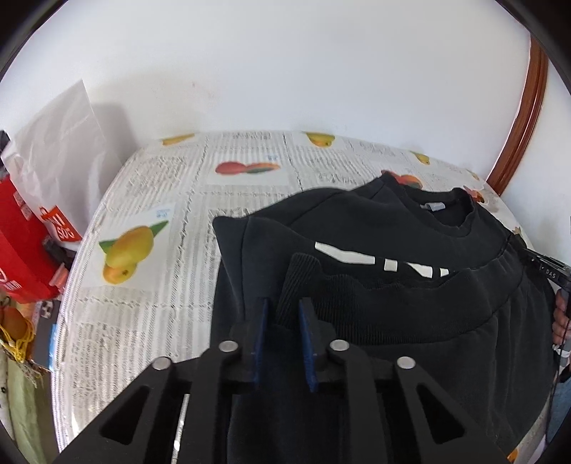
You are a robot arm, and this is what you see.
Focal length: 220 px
Question: The spot at 145,362 or the spot at 297,162: which one is farther away from the camera?
Answer: The spot at 297,162

Question: how far away is the spot at 304,78 from the camera in this shot
(Unit: mm)
Answer: About 284 mm

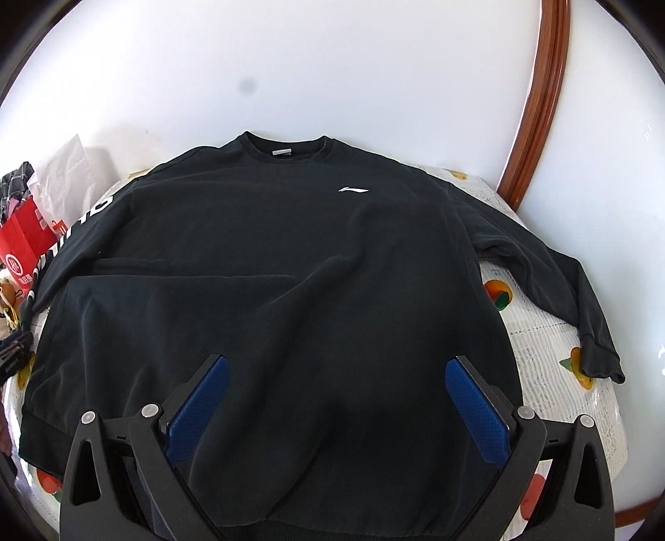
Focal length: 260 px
Question: The spot at 478,423 or the spot at 257,308: which one is farther away from the camera?
Answer: The spot at 257,308

Question: how far away is the spot at 540,194 from the camera in this shot
(Unit: mm)
Answer: About 450 mm

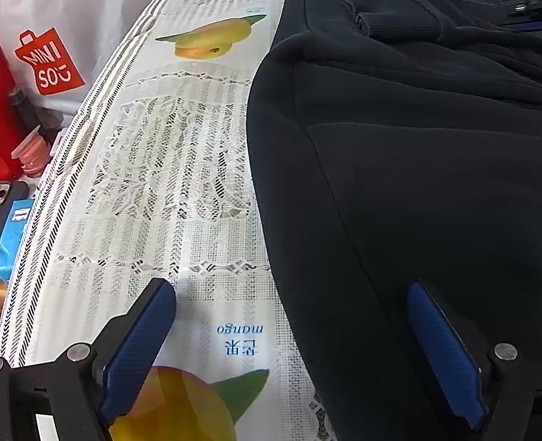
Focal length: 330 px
Question: The spot at 343,52 or the spot at 413,11: which one is farther away from the camera?
Answer: The spot at 413,11

Question: how far away is the spot at 393,302 from the camera in this shot
(Unit: mm)
Answer: About 109 mm

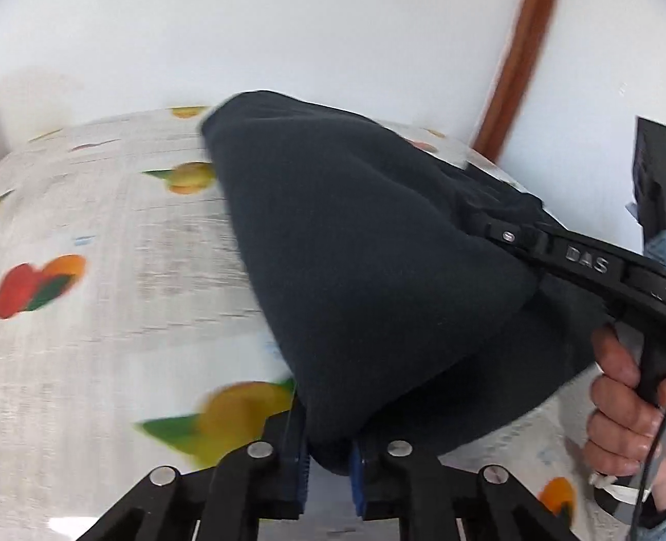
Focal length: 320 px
Question: The spot at 81,451 or the spot at 108,118: which one is farther away from the camera?
Answer: The spot at 108,118

Question: how far away is the spot at 150,77 from the camera in this shot
(Unit: mm)
Answer: About 368 mm

